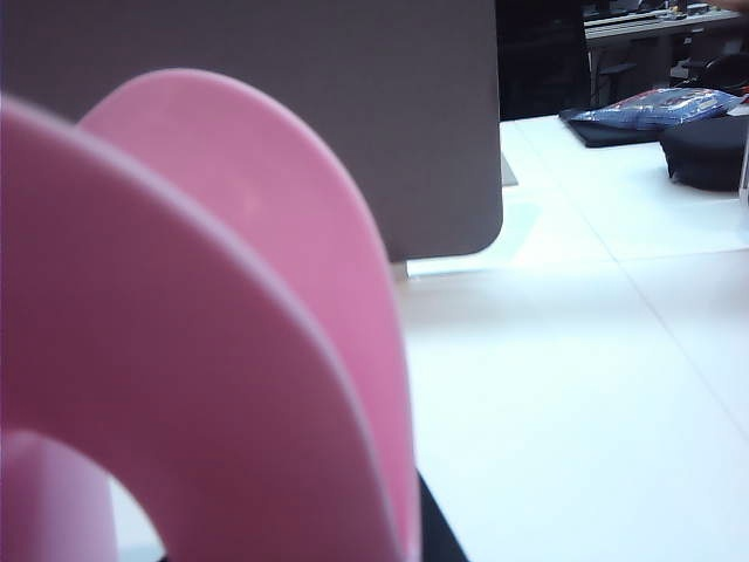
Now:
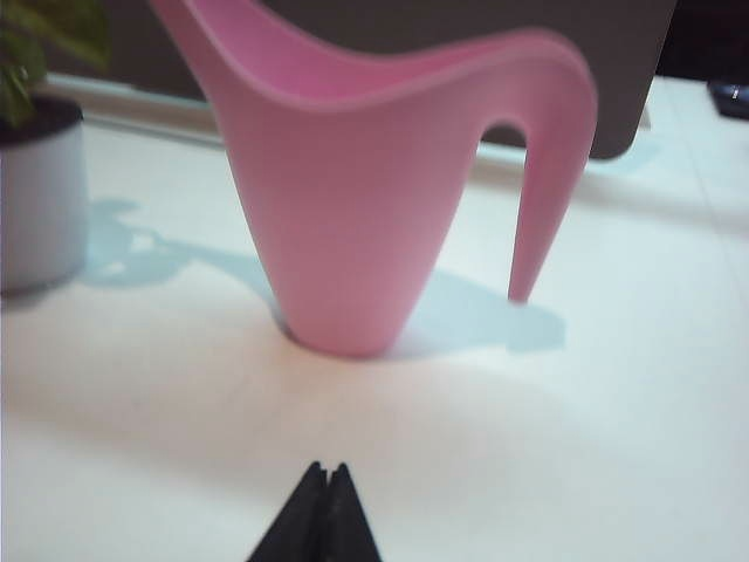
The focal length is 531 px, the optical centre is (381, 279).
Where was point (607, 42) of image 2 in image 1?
[426, 107]
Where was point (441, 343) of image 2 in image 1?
out of view
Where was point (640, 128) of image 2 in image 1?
[506, 189]
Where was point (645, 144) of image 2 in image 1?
[519, 211]
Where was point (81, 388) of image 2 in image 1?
out of view
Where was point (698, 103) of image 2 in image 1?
[557, 138]
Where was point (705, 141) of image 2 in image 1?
[584, 184]
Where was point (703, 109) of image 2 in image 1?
[566, 144]
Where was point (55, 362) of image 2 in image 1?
out of view
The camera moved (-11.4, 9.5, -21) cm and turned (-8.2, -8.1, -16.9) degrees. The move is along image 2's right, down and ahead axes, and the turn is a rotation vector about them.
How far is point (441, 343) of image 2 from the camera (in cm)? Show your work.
Match in image 1: out of view, so can't triangulate
Depth ≈ 39.2 cm
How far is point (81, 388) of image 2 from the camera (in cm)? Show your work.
Match in image 1: out of view, so can't triangulate
Depth ≈ 33.7 cm
